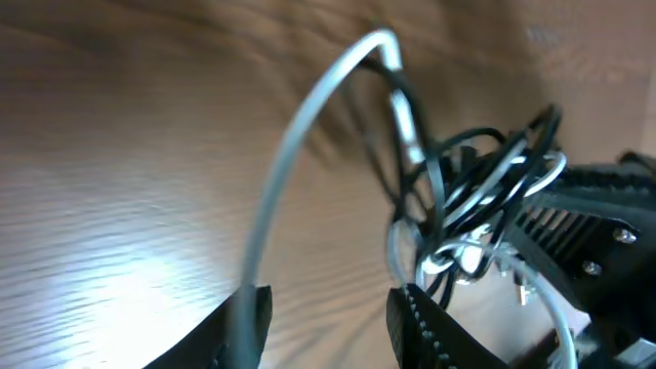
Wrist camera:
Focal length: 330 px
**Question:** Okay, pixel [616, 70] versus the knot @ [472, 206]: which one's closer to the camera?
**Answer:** The knot @ [472, 206] is nearer the lens.

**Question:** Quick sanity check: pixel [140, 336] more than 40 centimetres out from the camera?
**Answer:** No

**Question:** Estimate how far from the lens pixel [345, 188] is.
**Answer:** It's about 23.1 centimetres away.

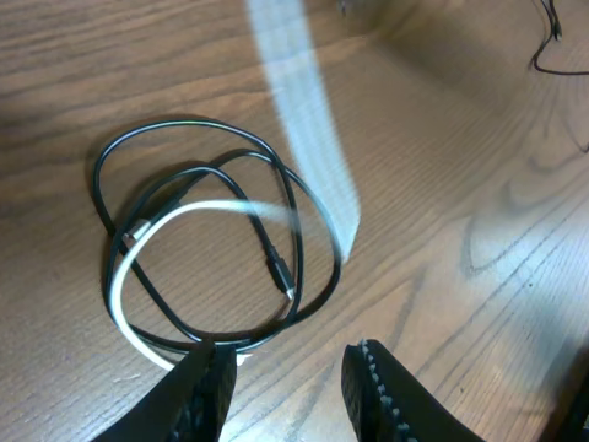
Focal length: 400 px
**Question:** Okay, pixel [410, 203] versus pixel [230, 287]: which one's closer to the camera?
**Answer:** Pixel [230, 287] is nearer the lens.

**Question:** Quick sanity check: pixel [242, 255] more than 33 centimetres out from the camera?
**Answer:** No

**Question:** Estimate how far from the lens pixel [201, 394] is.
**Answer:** It's about 7.5 centimetres away.

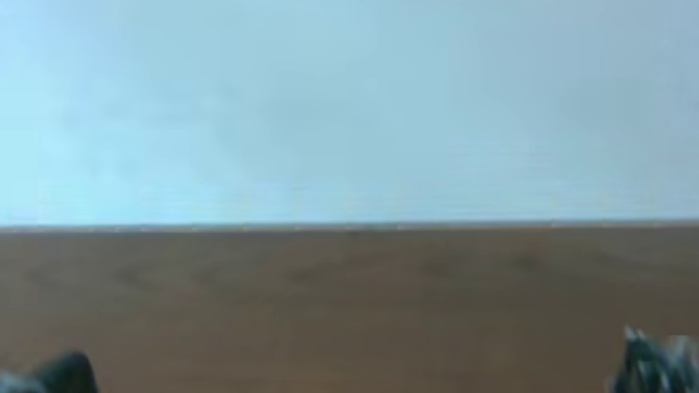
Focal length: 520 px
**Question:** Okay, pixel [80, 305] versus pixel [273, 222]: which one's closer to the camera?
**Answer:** Pixel [80, 305] is nearer the lens.

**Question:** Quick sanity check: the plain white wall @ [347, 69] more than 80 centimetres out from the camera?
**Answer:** No

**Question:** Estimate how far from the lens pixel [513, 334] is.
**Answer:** It's about 42.4 centimetres away.

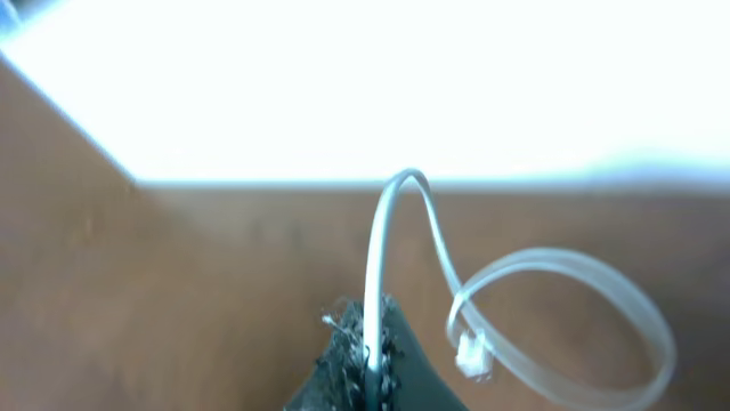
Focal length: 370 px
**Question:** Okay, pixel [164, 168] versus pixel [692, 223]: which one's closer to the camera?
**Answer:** Pixel [692, 223] is nearer the lens.

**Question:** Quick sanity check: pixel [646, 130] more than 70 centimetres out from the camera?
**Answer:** No

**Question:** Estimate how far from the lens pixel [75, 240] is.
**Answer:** It's about 77.1 centimetres away.

